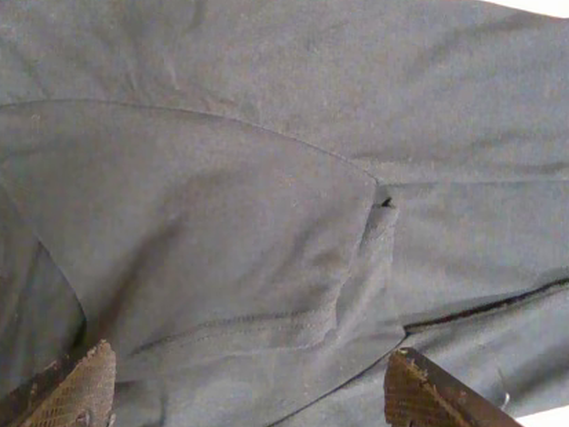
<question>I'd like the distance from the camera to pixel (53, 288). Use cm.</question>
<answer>~21.4 centimetres.</answer>
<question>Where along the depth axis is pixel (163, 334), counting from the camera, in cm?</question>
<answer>~23.3 centimetres.</answer>
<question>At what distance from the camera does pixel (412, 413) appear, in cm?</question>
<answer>~8.4 centimetres.</answer>
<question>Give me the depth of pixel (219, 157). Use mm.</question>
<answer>~228 millimetres.</answer>
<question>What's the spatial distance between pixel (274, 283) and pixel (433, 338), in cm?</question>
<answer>~10.8 centimetres.</answer>
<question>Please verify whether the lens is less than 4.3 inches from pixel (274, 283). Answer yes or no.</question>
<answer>No.</answer>
